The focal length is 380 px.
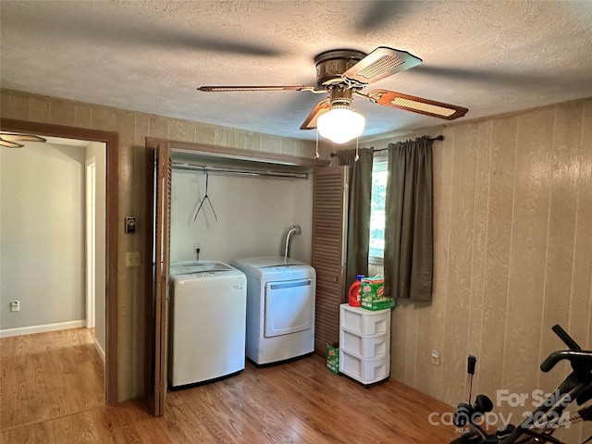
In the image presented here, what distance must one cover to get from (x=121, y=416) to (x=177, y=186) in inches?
83.0

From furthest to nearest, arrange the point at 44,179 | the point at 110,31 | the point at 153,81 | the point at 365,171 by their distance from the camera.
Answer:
1. the point at 44,179
2. the point at 365,171
3. the point at 153,81
4. the point at 110,31

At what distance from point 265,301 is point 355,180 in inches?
58.4

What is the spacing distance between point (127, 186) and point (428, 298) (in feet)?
8.64

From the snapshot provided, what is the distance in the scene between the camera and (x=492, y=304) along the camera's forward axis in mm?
2797

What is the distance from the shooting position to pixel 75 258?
4.72 metres

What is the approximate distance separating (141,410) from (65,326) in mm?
2445

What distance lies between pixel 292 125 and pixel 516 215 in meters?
1.86

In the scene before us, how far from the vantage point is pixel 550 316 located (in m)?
2.47

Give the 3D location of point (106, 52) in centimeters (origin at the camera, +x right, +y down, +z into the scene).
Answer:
(-88, -79, 175)

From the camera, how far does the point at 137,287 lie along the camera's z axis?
3.06 m

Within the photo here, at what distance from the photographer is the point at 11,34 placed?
1592mm

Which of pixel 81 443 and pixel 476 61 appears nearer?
pixel 476 61

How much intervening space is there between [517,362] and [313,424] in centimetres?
153

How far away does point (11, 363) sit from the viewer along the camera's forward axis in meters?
3.68

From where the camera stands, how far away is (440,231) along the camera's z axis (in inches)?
124

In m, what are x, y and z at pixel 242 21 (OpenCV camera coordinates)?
(-0.20, -0.76, 1.42)

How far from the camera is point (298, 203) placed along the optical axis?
15.2 feet

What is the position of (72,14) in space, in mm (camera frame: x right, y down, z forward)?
(-832, -774, 1400)

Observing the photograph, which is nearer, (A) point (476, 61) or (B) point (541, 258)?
(A) point (476, 61)

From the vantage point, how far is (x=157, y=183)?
8.93 ft

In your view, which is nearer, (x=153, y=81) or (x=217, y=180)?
(x=153, y=81)

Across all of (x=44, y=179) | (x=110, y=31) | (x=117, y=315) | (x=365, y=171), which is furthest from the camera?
(x=44, y=179)
